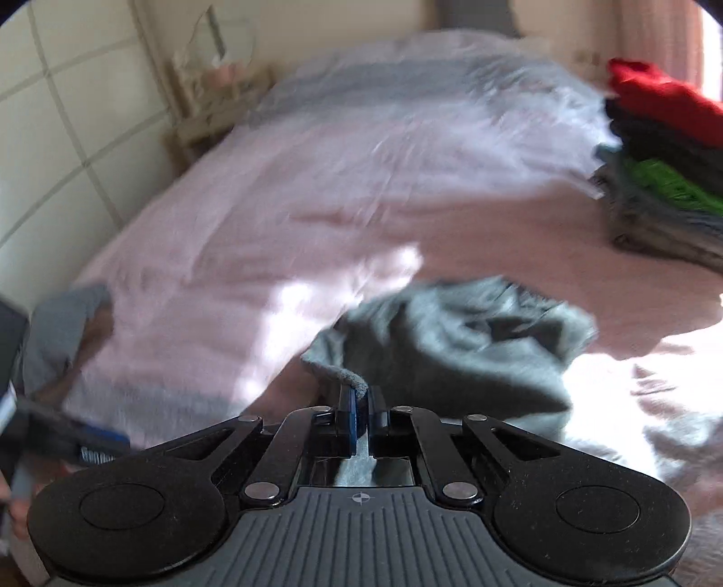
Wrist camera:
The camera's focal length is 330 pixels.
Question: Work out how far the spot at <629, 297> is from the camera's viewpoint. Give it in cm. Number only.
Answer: 28.4

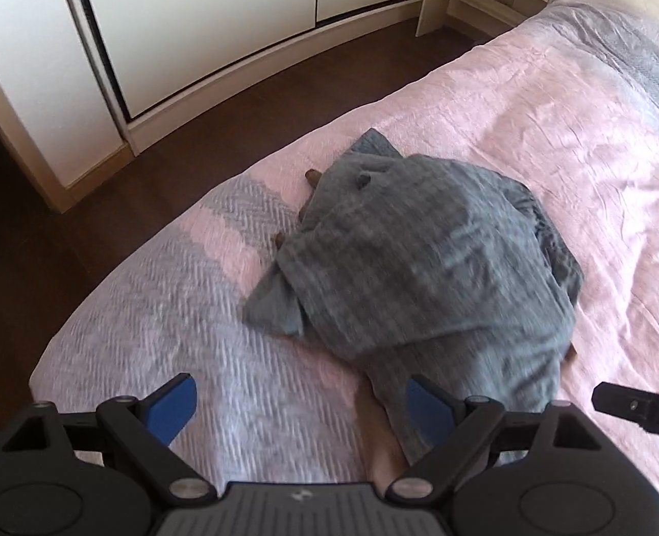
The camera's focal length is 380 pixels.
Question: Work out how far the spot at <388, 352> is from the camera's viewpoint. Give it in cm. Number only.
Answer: 29.9

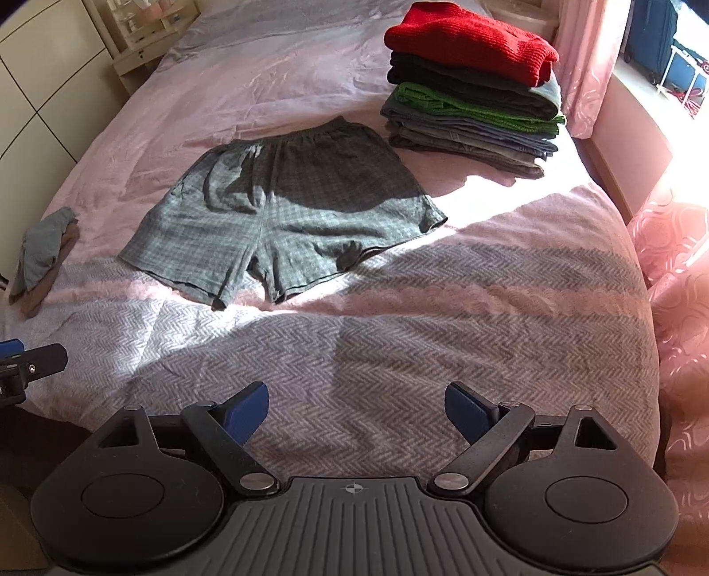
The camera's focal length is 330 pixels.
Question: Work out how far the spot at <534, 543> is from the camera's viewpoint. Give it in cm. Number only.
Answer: 3.7

